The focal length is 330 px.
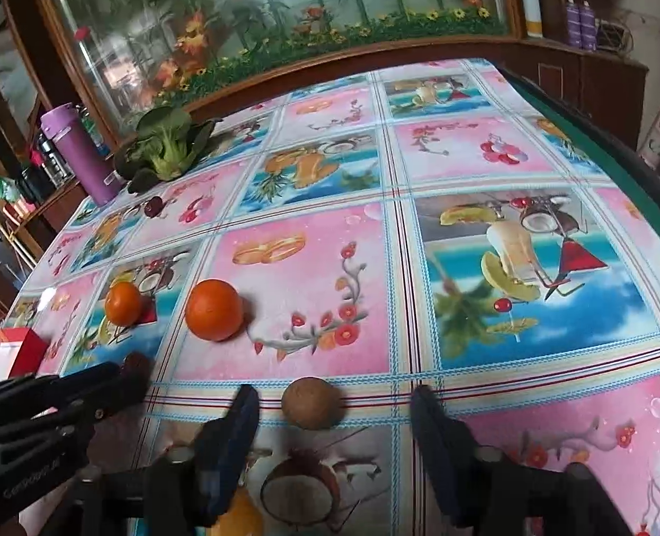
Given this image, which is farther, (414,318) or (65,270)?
(65,270)

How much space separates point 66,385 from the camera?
0.445ft

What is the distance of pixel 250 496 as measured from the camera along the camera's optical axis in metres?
0.11

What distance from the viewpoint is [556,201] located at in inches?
7.11

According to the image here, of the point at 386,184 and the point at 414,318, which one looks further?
the point at 386,184

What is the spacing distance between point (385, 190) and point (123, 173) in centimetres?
37.3

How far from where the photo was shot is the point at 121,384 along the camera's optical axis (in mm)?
144

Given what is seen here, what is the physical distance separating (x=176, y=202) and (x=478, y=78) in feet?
1.39

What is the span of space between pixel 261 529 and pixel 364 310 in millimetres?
114

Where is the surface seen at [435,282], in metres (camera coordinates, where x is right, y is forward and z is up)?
(0.054, 0.162, -0.007)

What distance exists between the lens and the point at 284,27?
1.01 meters

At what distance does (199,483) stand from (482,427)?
0.10m

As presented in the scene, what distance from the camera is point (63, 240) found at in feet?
1.44

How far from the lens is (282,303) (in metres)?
0.18

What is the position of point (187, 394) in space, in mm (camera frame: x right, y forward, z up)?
(-77, 154, -66)

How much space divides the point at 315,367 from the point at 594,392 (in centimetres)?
12.9

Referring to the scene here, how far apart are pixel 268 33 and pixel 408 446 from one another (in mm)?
1381

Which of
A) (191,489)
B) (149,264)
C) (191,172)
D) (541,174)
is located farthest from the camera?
(191,172)

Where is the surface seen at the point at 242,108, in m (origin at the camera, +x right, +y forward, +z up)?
(-0.342, 1.147, 0.637)

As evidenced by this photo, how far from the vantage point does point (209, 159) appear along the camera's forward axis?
0.42 metres

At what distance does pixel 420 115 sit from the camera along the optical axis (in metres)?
0.33

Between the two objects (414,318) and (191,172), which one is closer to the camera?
(414,318)

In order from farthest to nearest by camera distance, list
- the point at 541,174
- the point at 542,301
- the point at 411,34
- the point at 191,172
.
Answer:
the point at 411,34
the point at 191,172
the point at 541,174
the point at 542,301
